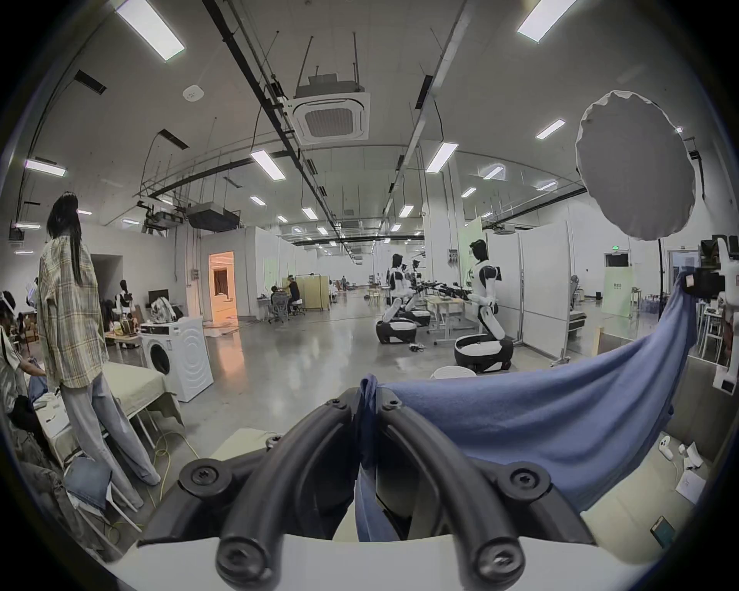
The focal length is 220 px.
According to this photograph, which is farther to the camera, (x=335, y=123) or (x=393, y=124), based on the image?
(x=393, y=124)

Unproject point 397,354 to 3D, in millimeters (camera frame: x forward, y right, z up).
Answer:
(3329, 426, -901)

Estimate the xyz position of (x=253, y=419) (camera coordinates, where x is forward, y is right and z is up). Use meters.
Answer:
(1.585, -1.049, -1.106)

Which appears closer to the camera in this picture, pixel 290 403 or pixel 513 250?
pixel 290 403

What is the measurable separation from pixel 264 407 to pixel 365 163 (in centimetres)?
705.3

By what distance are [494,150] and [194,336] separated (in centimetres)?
862.1

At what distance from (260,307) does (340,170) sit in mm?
5258

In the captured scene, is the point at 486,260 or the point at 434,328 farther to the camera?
the point at 434,328

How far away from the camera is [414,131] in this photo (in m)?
3.685

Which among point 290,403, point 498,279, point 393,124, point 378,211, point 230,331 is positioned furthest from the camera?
point 378,211

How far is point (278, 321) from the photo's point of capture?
252.44 inches

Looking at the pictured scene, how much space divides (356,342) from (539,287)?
10.722 feet

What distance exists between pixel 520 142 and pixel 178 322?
8666 mm

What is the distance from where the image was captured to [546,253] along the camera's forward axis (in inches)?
90.18

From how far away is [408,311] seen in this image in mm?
4856

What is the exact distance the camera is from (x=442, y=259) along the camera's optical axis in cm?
586.5

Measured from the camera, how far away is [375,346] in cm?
381.2

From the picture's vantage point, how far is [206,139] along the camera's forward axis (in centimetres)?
348.3

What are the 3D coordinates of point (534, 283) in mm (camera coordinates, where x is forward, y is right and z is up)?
(2606, 2408, 188)

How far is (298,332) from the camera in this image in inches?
200.00

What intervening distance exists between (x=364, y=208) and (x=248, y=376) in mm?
7744

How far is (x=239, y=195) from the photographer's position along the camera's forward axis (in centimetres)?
713.4

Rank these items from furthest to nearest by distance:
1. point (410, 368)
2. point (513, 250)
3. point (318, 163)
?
point (318, 163), point (513, 250), point (410, 368)
